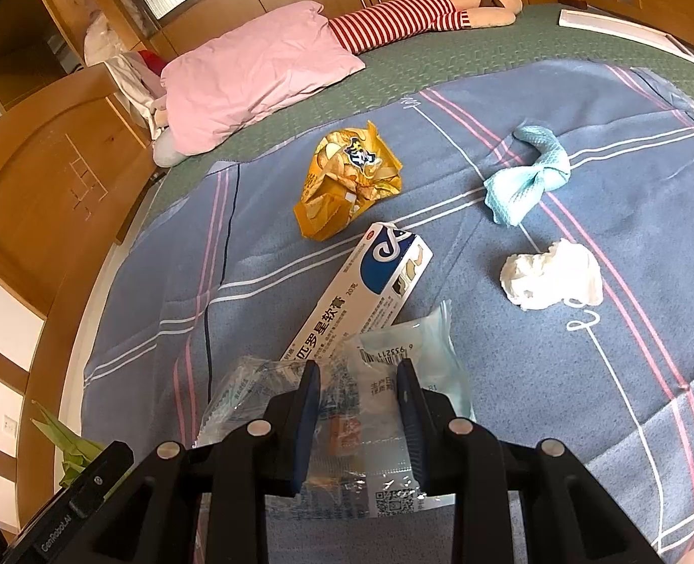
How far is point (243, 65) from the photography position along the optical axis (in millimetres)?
592

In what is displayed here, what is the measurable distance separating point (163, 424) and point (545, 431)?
300mm

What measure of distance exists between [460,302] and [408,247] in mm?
53

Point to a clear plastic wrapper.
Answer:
[360,432]

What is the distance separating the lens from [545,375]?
0.14 m

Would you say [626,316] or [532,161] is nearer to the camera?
[626,316]

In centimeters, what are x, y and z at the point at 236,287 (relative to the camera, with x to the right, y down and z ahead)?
(-10.6, 0.5, 28.6)

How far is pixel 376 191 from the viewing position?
0.24 meters

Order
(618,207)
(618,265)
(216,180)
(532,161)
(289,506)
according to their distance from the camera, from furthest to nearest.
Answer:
1. (216,180)
2. (532,161)
3. (618,207)
4. (618,265)
5. (289,506)

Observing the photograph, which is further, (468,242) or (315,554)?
(468,242)

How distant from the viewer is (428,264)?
22.2cm

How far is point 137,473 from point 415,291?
0.19 m

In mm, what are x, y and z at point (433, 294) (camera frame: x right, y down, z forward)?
(59, 8, 206)

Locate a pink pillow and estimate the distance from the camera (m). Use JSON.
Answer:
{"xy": [255, 89], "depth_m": 0.577}

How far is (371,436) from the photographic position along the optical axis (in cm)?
12.5

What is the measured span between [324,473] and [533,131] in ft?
1.07

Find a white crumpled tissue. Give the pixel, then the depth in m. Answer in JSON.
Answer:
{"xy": [549, 276], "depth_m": 0.152}

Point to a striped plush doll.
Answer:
(416, 11)

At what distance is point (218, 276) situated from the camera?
319 millimetres

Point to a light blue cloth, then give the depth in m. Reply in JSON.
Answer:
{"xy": [527, 174], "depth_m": 0.205}

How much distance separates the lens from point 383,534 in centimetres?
12.7

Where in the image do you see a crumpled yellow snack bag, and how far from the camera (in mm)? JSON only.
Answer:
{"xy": [347, 180], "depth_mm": 231}

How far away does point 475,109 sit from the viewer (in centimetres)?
32.4
